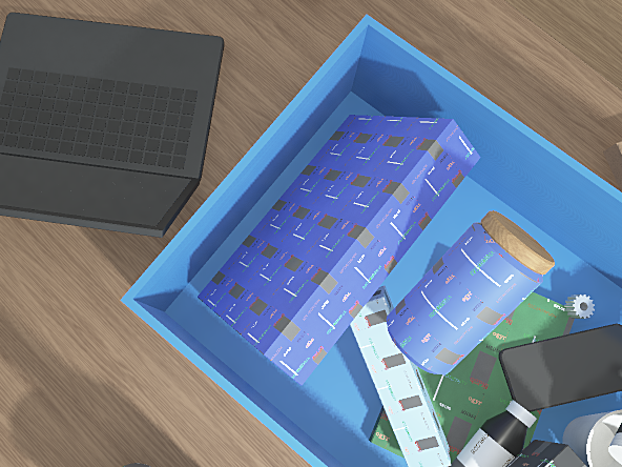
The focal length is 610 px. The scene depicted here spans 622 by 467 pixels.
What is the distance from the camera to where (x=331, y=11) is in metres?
0.851

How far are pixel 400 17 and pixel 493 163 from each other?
0.865 ft

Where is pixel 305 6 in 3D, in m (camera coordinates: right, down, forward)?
(-0.008, -0.318, 0.851)

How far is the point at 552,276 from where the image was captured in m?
0.785

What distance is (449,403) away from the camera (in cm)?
72.9

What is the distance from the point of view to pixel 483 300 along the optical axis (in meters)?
0.554

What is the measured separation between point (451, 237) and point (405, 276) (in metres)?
0.079

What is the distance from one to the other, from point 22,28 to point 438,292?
664 millimetres

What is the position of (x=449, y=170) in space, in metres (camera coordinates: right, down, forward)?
(0.141, -0.064, 0.634)

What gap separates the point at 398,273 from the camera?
77.6 centimetres

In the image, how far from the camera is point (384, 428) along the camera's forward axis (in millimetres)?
719

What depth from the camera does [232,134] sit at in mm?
807

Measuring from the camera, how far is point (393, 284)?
773mm

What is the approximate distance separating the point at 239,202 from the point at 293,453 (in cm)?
30.7

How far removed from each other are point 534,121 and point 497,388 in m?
0.353

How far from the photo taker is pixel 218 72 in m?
0.813

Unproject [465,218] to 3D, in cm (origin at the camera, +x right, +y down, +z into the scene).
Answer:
(19.8, -2.0, 79.5)
